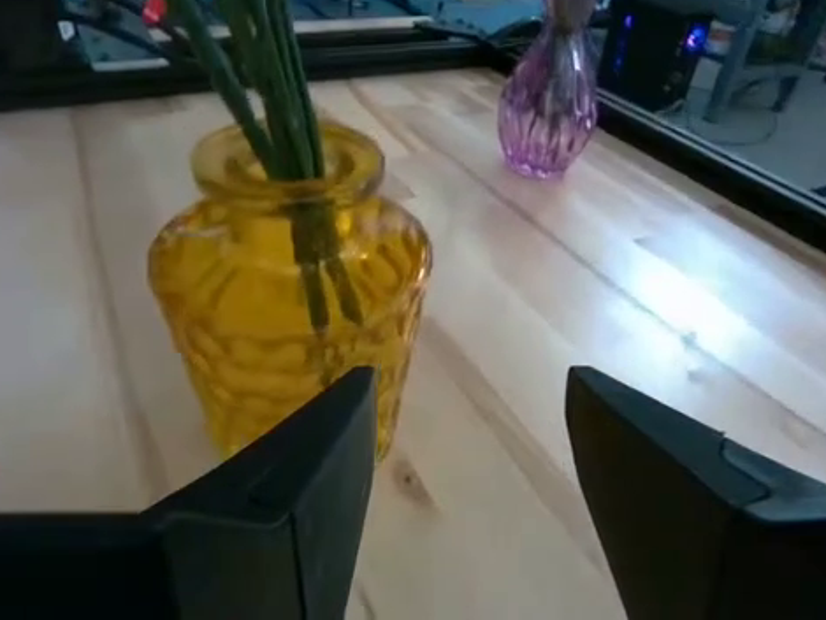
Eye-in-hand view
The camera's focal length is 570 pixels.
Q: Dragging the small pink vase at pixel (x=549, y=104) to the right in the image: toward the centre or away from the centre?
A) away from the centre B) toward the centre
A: A
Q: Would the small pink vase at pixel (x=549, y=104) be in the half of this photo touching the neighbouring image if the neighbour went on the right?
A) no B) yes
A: B
